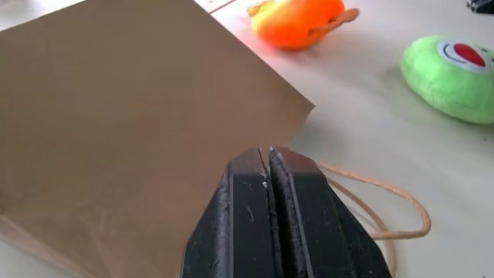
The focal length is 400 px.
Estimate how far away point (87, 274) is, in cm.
17.2
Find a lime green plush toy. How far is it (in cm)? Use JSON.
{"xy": [462, 79], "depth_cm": 30.5}
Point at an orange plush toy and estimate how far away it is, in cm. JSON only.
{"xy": [296, 21], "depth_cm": 36.0}
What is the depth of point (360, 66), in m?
0.38
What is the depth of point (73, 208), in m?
0.18
